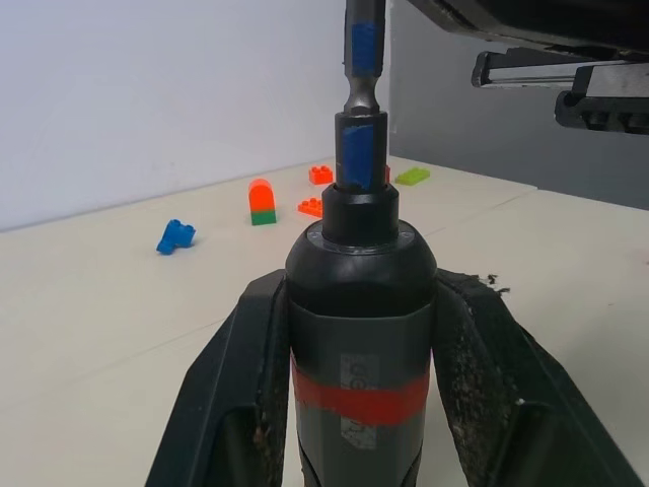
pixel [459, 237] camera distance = 17.8 in
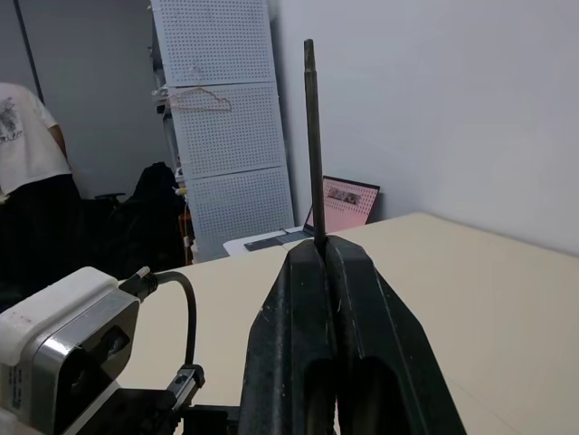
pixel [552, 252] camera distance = 23.2 in
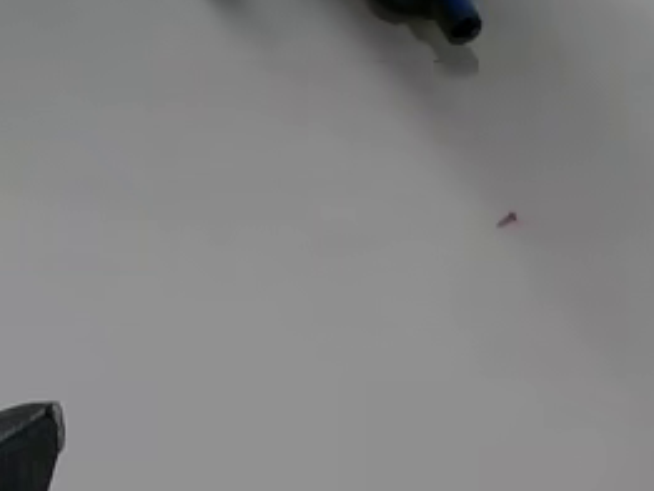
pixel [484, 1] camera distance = 11.7 in
